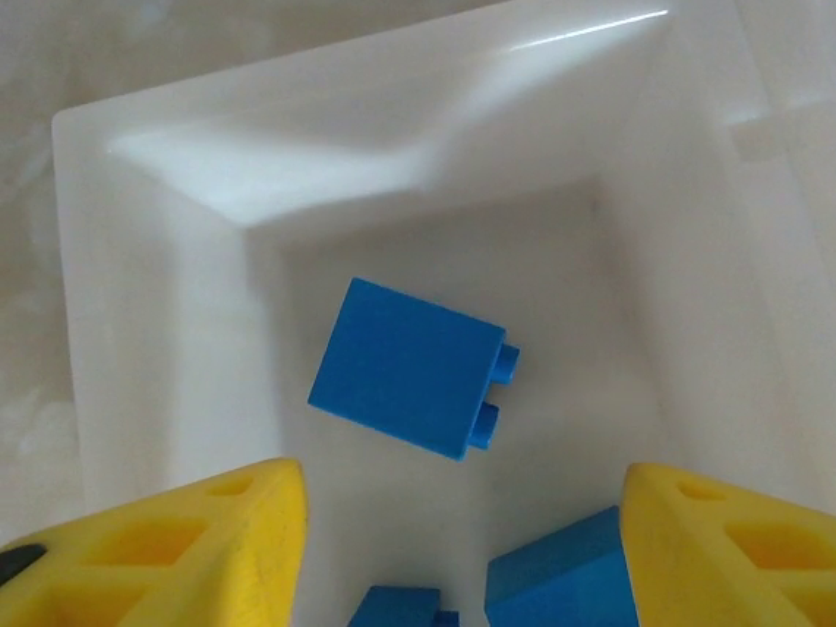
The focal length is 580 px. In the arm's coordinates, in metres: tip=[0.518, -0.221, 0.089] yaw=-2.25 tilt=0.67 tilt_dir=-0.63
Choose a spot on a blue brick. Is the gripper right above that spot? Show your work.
Blue brick: at (403, 386)
Spot straight below the gripper: (472, 455)
Offset right in the image ≈ -0.016 m
Offset up in the image ≈ 0.018 m
Image right, in the arm's axes = (cos(yaw), sin(yaw)) = (cos(-2.25), sin(-2.25)) = (-0.628, -0.778)
Image up, in the arm's axes = (-sin(yaw), cos(yaw)) = (0.778, -0.628)
Move = offset right × image right + offset up × image up = -0.016 × (-0.628, -0.778) + 0.018 × (0.778, -0.628) = (0.024, 0.001) m
Target = tip + move = (0.518, -0.221) + (0.024, 0.001) = (0.542, -0.220) m
Length of the move = √(0.024² + 0.001²) = 0.024 m
Lined up (within 0.02 m)? 0.024 ≥ 0.02, so no
